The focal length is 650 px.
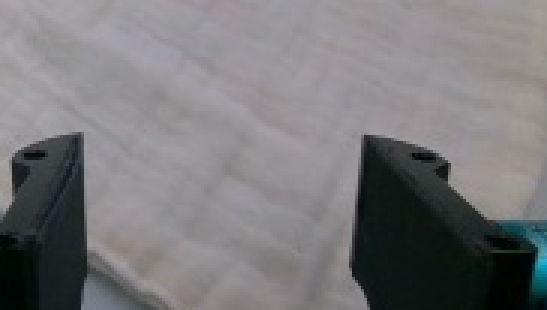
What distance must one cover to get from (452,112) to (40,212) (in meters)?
0.116

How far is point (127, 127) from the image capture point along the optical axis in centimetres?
14.6

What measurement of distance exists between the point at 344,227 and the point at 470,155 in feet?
0.122

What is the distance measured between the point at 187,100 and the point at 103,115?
2.0cm

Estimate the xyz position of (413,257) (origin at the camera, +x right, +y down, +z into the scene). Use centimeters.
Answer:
(1.7, 1.3, 8.8)

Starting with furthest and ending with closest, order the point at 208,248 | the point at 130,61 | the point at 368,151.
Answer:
the point at 130,61 > the point at 208,248 > the point at 368,151

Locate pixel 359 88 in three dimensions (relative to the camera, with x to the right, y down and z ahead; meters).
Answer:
(0.020, -0.016, 0.165)

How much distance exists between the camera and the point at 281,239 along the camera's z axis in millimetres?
137

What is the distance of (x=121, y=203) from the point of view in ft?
0.443

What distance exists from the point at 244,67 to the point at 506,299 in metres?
0.100

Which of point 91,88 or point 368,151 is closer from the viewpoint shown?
point 368,151

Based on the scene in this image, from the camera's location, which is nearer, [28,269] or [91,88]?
[28,269]

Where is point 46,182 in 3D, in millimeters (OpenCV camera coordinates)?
(-30, 4, 81)

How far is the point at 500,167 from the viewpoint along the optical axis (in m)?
0.157

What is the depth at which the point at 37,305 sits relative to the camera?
0.068 meters

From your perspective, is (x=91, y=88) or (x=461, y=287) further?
(x=91, y=88)

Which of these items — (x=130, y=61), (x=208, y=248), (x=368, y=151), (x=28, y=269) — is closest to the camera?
(x=28, y=269)

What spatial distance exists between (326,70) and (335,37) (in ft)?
0.041

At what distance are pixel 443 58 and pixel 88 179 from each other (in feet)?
0.312

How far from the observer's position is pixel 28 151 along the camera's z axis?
0.302 feet

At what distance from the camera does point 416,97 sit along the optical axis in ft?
0.543

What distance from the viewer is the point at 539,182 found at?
15.7 centimetres

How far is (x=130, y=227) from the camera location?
0.132 metres
